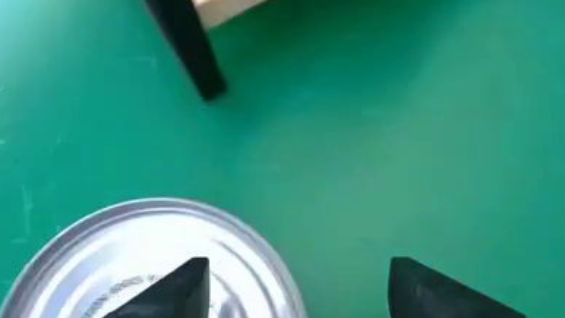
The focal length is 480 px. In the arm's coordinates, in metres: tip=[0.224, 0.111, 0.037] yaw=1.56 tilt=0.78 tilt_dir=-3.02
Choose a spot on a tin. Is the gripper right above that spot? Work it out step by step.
Tin: at (92, 298)
Going straight down, the gripper lands at: (295, 299)
Offset right in the image ≈ -0.055 m
Offset up in the image ≈ 0.001 m
Image right, in the arm's axes = (cos(yaw), sin(yaw)) = (cos(1.56), sin(1.56)) = (0.011, 1.000)
Image up, in the arm's axes = (-sin(yaw), cos(yaw)) = (-1.000, 0.011)
Move = offset right × image right + offset up × image up = -0.055 × (0.011, 1.000) + 0.001 × (-1.000, 0.011) = (-0.002, -0.055) m
Target = tip + move = (0.224, 0.111) + (-0.002, -0.055) = (0.222, 0.056) m
Distance to move = √((-0.002)² + (-0.055)²) = 0.055 m
Lined up (within 0.02 m)? 0.055 ≥ 0.02, so no
